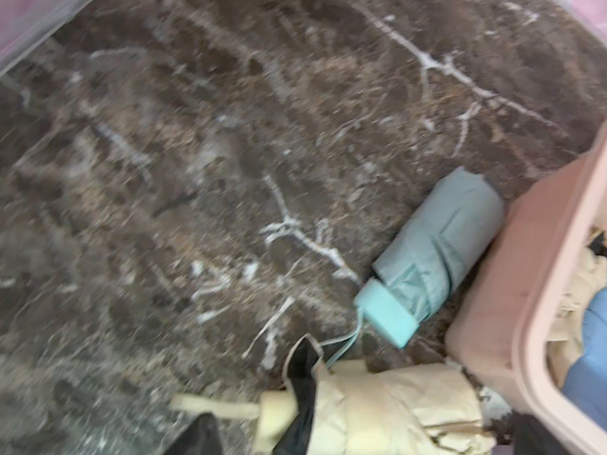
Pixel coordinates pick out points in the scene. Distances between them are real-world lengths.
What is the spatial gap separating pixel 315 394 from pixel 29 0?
0.369 m

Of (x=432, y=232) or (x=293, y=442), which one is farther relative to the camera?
(x=432, y=232)

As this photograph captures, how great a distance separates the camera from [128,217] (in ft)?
1.090

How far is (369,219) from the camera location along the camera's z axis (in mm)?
361

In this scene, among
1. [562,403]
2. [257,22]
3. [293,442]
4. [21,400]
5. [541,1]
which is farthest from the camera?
[541,1]

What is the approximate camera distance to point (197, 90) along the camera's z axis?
35.9 centimetres

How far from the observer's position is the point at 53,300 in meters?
0.315

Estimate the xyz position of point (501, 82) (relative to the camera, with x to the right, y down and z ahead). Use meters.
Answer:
(0.222, -0.152, 0.415)

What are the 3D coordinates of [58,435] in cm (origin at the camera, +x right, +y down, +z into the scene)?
(-15.7, 12.7, 30.0)

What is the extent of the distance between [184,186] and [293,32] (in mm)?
172

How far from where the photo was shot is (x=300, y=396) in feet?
0.912

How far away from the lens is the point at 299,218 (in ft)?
1.152

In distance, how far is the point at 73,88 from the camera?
0.345 m

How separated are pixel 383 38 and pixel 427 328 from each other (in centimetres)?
27.4

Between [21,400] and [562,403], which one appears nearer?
[562,403]

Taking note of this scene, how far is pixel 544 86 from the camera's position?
0.424 meters

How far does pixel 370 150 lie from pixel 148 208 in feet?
0.635

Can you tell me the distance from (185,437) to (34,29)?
14.67 inches

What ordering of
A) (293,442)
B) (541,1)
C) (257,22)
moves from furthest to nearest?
1. (541,1)
2. (257,22)
3. (293,442)

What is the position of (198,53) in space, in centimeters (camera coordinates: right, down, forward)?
(-8.9, -14.3, 36.6)

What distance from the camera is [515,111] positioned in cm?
41.1

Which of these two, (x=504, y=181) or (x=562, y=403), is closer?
(x=562, y=403)

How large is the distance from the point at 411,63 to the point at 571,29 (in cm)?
23.9
